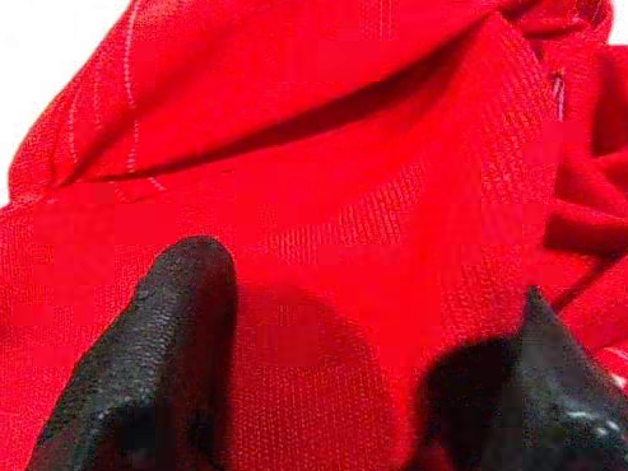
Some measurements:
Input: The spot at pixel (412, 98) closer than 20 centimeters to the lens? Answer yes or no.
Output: Yes
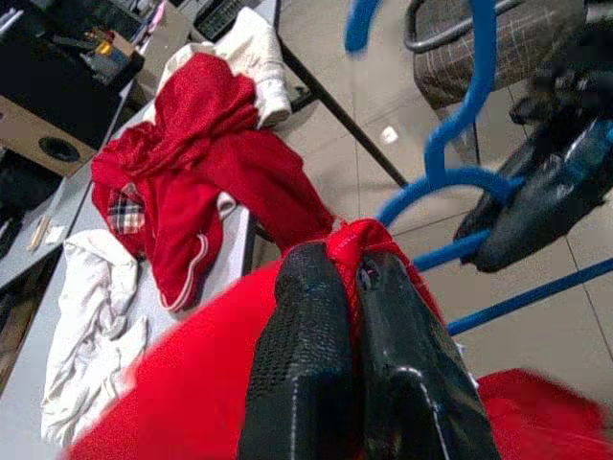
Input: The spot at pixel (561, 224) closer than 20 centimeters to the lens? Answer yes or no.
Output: Yes
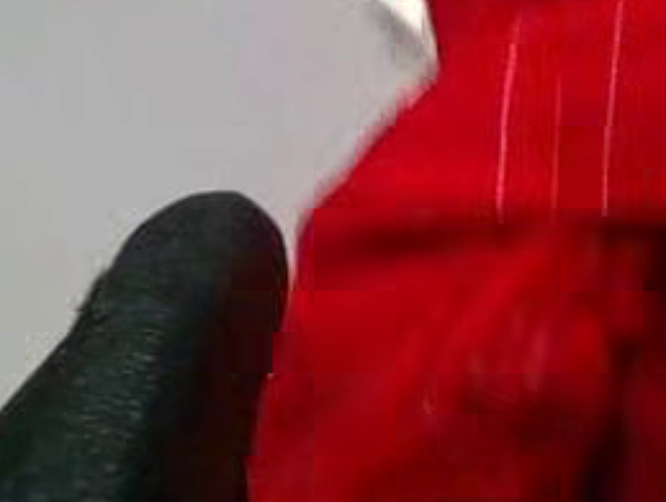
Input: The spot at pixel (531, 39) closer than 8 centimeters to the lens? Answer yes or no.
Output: No
